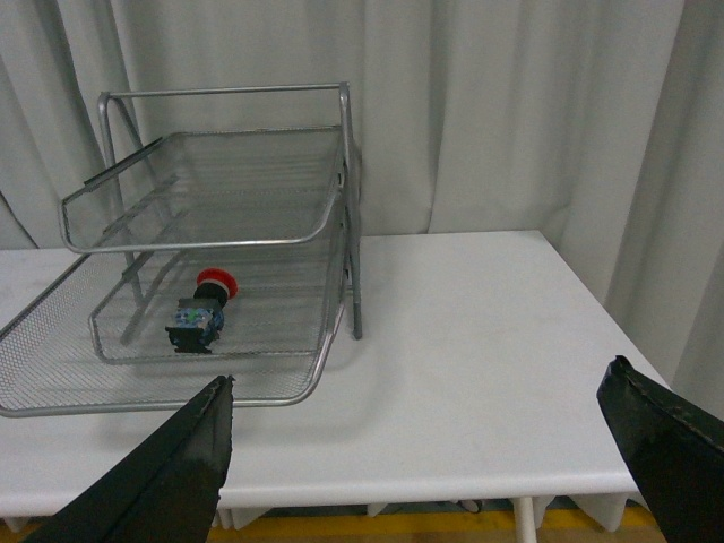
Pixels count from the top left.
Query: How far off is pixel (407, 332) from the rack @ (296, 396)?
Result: Approximately 241 mm
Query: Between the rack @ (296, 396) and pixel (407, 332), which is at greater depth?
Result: Pixel (407, 332)
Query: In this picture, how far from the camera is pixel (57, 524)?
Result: Approximately 61 mm
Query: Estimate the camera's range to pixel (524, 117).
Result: Approximately 645 mm
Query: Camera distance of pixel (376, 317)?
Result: Approximately 558 mm
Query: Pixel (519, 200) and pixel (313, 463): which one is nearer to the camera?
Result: Pixel (313, 463)
